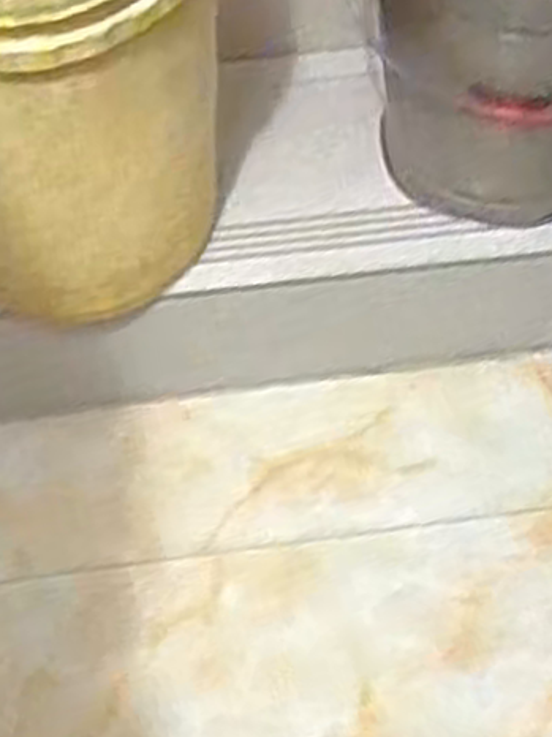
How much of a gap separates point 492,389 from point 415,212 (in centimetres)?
19.2

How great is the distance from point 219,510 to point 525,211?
0.38 m

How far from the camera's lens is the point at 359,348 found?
118.4cm

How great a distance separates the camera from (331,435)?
1.15 meters

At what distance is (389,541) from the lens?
1.09m

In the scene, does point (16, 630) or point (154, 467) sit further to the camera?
point (154, 467)

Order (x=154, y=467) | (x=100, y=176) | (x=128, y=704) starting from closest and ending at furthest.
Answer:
(x=100, y=176), (x=128, y=704), (x=154, y=467)

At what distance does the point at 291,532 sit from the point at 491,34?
44.2 cm

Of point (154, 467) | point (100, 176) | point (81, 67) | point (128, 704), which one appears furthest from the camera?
point (154, 467)

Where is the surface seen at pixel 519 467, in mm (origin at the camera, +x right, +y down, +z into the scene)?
(221, 91, 1124)

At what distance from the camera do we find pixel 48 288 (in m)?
0.98

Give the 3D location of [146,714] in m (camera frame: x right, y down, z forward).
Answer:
(-0.108, 0.287, 0.995)

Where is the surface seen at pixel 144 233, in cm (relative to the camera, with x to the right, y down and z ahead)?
(-10.1, -10.3, 95.2)

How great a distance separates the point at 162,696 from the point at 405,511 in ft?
0.91

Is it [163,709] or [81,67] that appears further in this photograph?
[163,709]

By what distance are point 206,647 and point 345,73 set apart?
1.883 ft

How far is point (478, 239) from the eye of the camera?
1.11 m

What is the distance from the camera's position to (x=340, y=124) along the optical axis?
3.868 feet

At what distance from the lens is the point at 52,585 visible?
105.7 cm

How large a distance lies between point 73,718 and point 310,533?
0.27 m

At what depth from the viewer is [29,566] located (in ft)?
3.50

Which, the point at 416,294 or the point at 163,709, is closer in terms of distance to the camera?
the point at 163,709

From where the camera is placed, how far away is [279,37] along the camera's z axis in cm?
123.2
